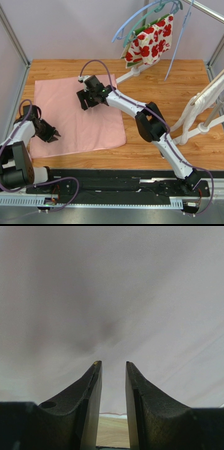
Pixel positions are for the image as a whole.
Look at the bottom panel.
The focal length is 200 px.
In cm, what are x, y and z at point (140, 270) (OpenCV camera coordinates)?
(1.8, -4.1, 12.4)

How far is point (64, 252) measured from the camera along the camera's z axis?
10.3 cm

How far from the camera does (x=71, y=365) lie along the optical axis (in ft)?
0.53

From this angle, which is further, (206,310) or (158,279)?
(206,310)

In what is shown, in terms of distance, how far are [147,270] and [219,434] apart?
0.366 feet

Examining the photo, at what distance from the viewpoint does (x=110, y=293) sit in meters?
0.13

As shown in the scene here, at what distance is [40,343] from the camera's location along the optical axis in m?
0.14

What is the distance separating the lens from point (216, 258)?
0.14m

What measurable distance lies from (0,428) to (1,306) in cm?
9.6

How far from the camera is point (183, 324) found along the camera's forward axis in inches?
6.91

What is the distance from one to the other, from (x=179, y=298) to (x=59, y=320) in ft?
0.29

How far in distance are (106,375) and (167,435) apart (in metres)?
0.15

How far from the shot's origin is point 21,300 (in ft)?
0.37

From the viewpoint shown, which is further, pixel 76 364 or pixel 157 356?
pixel 157 356

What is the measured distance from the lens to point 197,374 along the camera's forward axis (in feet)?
0.83

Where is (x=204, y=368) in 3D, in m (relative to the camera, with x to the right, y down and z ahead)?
(0.115, 0.038, 0.247)

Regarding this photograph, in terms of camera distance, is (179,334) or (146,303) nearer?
(146,303)
